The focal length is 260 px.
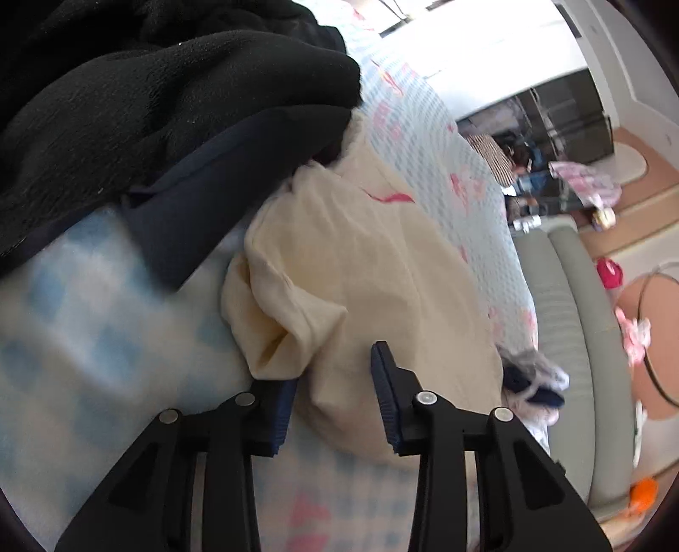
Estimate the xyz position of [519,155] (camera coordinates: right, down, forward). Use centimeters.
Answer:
(136.6, -91.9, 138.7)

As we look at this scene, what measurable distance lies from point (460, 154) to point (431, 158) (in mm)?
407

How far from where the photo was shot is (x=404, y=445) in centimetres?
6.1

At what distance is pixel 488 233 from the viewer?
0.72 m

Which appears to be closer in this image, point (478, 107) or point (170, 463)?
point (170, 463)

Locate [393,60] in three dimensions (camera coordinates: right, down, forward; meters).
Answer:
(0.179, -0.659, 0.558)

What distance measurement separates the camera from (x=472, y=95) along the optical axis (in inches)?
49.46

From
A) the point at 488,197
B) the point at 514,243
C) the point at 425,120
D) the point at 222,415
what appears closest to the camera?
the point at 222,415

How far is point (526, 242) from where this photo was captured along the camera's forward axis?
3.636 feet

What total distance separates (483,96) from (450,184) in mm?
1456

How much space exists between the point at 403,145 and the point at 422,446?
0.39 m

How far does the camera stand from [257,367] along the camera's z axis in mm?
87

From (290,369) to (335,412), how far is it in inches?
1.28

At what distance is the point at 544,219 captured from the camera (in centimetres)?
108.8

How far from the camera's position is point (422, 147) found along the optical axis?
17.22 inches

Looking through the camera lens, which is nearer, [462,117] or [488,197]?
[488,197]

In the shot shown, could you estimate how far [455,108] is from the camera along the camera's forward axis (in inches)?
54.33

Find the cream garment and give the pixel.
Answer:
(382, 272)
